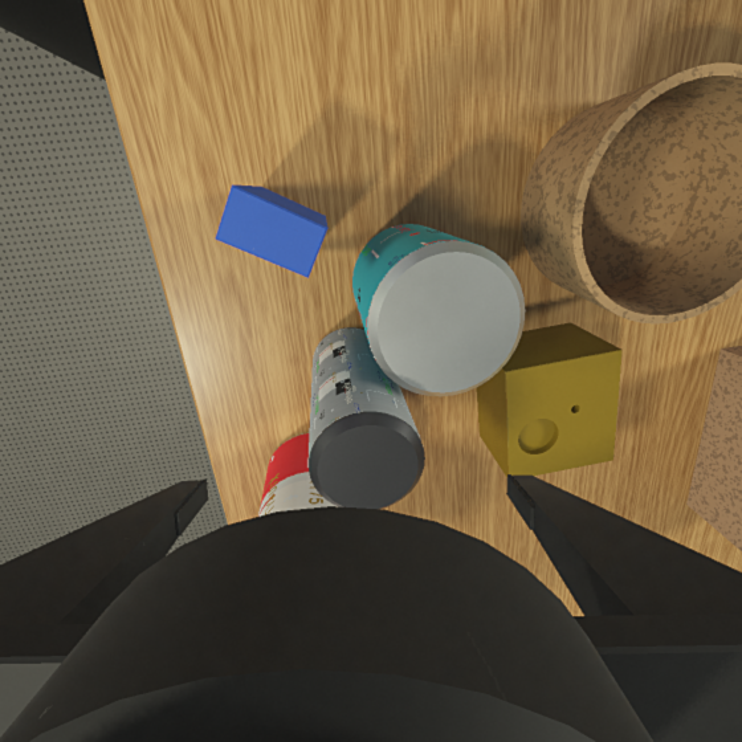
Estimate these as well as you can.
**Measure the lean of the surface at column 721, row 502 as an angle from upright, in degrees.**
About 0 degrees

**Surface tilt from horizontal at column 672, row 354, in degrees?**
About 0 degrees

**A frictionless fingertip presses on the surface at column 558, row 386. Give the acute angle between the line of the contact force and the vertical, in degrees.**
About 0 degrees

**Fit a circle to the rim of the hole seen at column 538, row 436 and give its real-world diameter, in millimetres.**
About 27 millimeters

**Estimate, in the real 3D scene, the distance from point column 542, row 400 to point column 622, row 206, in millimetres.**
About 144 millimeters

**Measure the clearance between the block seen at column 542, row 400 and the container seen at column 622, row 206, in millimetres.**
About 20 millimeters

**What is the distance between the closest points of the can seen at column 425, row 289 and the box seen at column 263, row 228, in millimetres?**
About 29 millimeters

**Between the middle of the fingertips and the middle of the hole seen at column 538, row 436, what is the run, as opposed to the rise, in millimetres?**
About 148 millimeters

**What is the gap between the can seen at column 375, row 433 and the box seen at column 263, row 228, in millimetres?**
About 55 millimeters

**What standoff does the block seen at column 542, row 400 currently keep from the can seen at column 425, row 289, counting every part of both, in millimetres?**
About 31 millimeters

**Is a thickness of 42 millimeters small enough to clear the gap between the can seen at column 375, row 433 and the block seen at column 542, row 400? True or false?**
True

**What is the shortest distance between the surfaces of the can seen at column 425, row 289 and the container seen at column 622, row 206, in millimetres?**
About 44 millimeters

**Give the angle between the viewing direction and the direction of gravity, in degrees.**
About 23 degrees

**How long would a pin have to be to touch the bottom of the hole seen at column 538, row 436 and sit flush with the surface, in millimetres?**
About 5 millimeters

